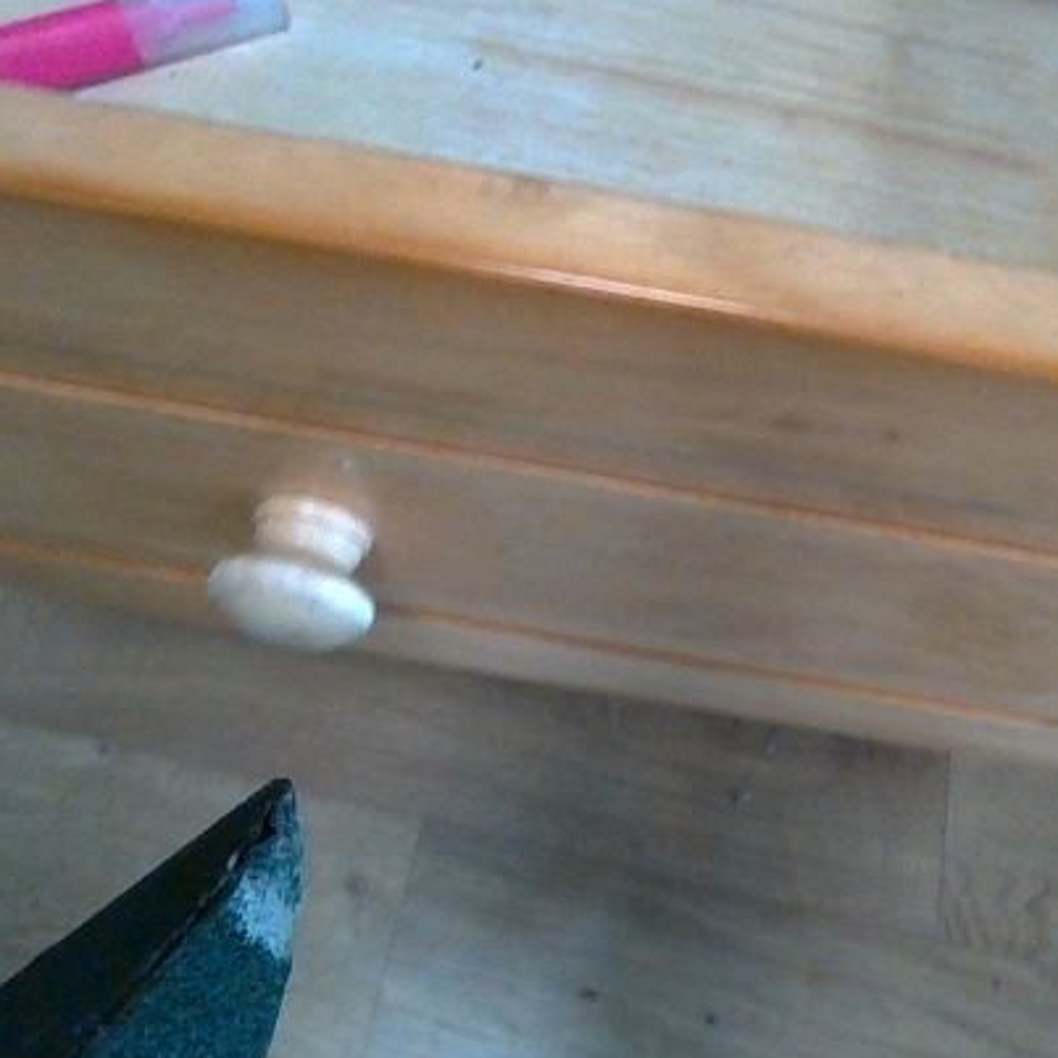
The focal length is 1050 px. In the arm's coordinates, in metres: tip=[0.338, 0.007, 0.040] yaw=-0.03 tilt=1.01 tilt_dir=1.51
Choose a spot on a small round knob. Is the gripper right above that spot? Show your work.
Small round knob: pixel (293, 585)
Spot straight below the gripper: (584, 1054)
Error right in the picture ≈ -0.055 m
Error up in the picture ≈ 0.042 m
Picture right, in the arm's axes = (cos(yaw), sin(yaw)) = (cos(-0.03), sin(-0.03)) = (1.000, -0.030)
Picture up, in the arm's axes = (-sin(yaw), cos(yaw)) = (0.030, 1.000)
Move = error right · picture right + error up · picture up = -0.055 · (1.000, -0.030) + 0.042 · (0.030, 1.000) = (-0.054, 0.044) m
New position = tip + move = (0.338, 0.007) + (-0.054, 0.044) = (0.284, 0.051) m
Distance to move = √((-0.054)² + 0.044²) = 0.070 m
Lined up (within 0.02 m)? 0.070 ≥ 0.02, so no
